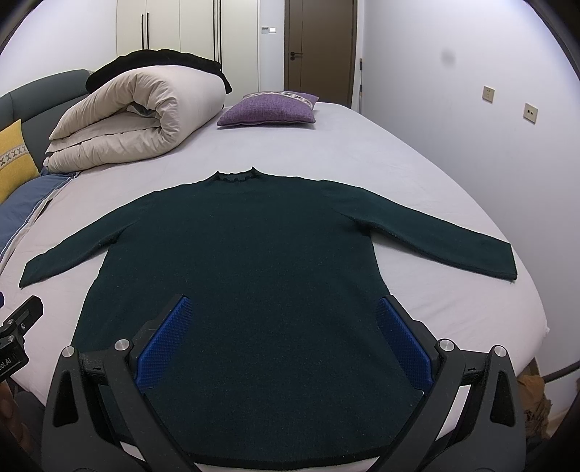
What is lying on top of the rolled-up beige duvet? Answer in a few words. A black piece of cloth
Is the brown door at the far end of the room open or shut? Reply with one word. Shut
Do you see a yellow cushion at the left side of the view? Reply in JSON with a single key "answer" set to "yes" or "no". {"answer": "yes"}
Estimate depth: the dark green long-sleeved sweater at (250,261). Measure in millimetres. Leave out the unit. 323
